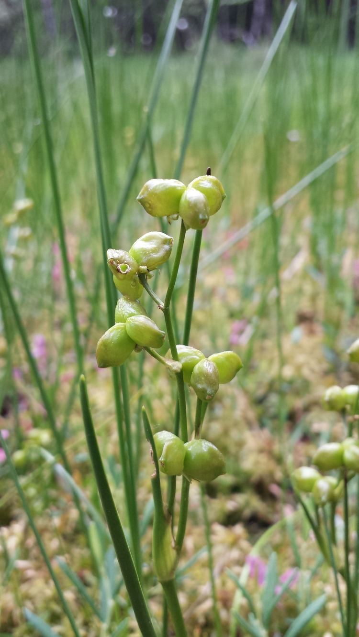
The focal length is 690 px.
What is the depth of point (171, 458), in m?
0.09
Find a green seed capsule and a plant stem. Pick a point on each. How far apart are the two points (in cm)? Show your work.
Green seed capsule: pixel (161, 197), depth ≈ 8.7 cm
Plant stem: pixel (114, 523), depth ≈ 8.2 cm
Offset in the image plane ≈ 4.0 cm
Depth offset = 8.7 - 8.2 = 0.5 cm
Straight-line distance = sqrt(offset in the image plane^2 + depth offset^2) = sqrt(4.0^2 + 0.5^2) = 4.0 cm
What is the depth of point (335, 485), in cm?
11.7
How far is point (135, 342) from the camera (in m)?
0.09
